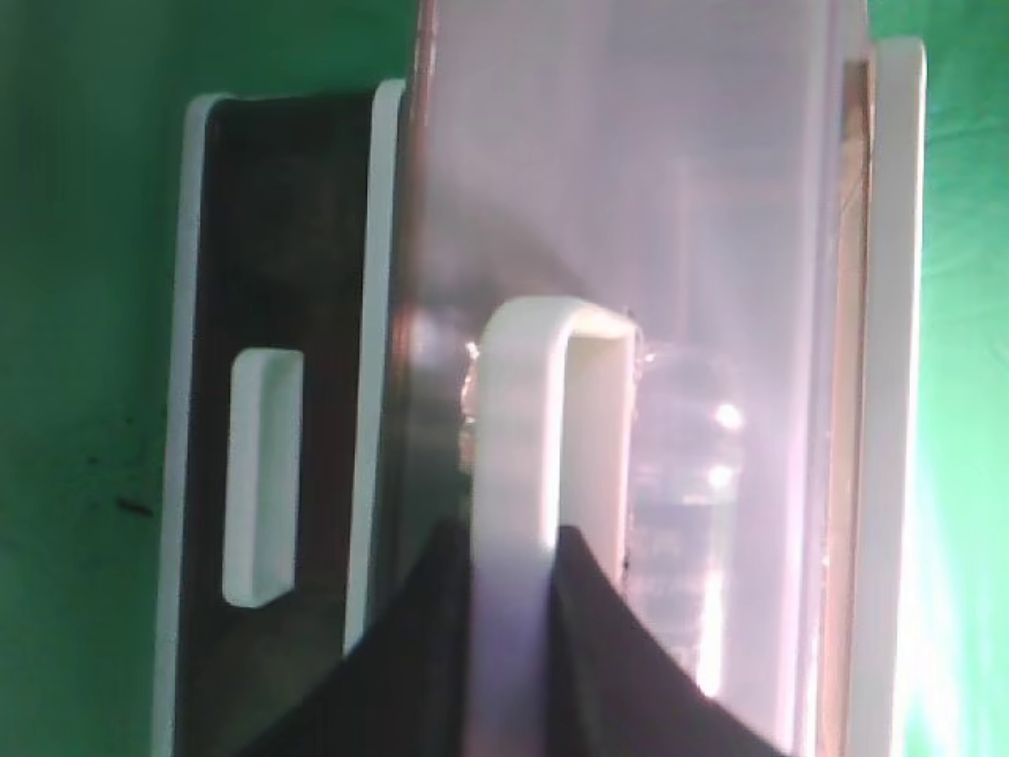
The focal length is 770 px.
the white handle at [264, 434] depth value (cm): 26.0
